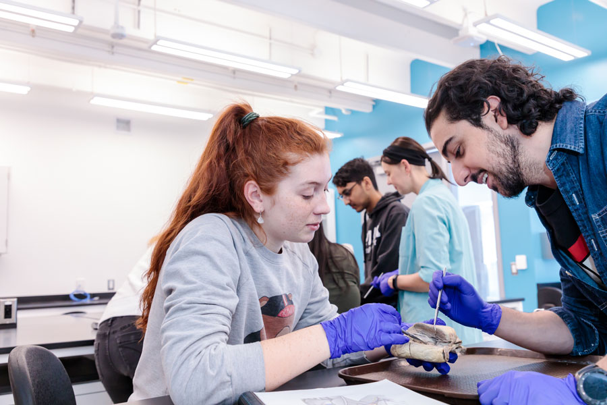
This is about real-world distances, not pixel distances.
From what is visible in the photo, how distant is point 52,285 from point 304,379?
5.02 metres

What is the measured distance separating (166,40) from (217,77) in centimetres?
180

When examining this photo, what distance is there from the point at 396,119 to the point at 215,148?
5.18 m

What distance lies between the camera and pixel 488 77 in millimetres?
1308

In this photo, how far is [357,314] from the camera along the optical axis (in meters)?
1.07

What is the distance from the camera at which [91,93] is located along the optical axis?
5609mm

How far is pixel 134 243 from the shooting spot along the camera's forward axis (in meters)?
5.77

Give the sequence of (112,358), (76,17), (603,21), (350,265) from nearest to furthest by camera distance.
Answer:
(112,358) < (350,265) < (76,17) < (603,21)

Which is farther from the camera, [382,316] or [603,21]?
[603,21]

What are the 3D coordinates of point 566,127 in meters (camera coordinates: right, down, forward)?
(0.64, -0.18, 1.16)

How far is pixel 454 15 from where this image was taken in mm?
4867

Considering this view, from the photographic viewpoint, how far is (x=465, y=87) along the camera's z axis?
4.26 feet

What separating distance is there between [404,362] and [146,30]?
4.75 metres

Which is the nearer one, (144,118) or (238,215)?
(238,215)

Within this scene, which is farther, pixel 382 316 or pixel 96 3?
pixel 96 3

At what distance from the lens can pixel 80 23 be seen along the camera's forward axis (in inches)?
133

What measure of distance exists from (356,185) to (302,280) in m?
1.86

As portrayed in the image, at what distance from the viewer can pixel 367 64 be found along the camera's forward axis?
20.2ft

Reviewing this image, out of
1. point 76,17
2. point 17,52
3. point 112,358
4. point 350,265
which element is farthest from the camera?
point 17,52

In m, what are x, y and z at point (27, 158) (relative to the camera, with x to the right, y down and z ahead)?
(-3.05, -0.48, 5.29)

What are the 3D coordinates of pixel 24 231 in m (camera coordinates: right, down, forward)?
(-3.02, 0.32, 5.19)

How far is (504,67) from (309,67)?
16.2 feet

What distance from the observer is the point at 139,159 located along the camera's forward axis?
5988 millimetres
